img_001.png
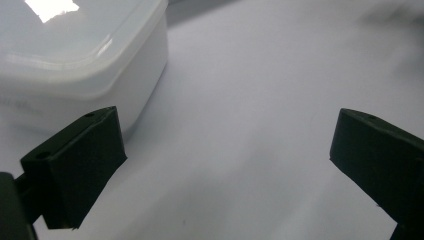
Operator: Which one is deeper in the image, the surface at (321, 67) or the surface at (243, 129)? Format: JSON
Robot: {"estimate": "surface at (321, 67)"}
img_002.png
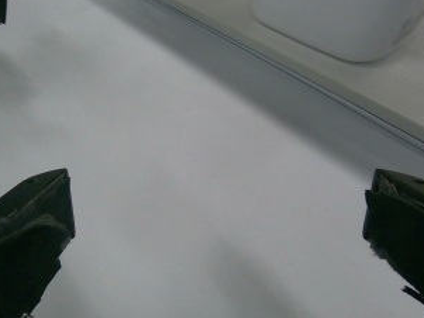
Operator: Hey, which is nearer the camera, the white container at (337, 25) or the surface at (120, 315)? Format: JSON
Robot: {"estimate": "surface at (120, 315)"}
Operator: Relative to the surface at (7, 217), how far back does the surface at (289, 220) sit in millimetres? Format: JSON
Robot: {"estimate_mm": 112}
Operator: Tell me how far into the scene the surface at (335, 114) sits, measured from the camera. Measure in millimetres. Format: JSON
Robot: {"estimate_mm": 219}
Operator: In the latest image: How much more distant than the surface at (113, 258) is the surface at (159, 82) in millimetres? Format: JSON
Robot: {"estimate_mm": 83}
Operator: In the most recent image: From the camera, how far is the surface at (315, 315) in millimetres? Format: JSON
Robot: {"estimate_mm": 145}
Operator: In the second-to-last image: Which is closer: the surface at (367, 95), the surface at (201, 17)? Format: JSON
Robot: {"estimate": "surface at (367, 95)"}
